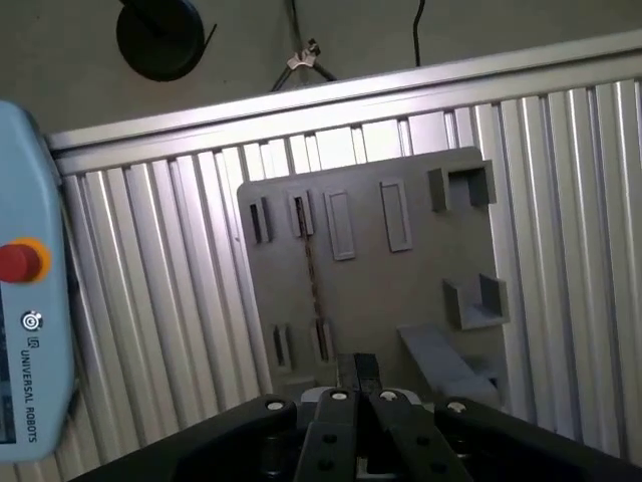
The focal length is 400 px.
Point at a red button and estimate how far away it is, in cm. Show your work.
Location: (21, 265)
Edges: (21, 244), (21, 282)
Size in the image = 282 − 244 = 38 px
Actual size ≈ 2.9 cm
Depth = focal length × actual size / size in the image = 400 × 2.9 / 38 = 30.5 cm
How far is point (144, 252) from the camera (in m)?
0.35
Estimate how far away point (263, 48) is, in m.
1.09
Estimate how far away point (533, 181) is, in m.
0.34
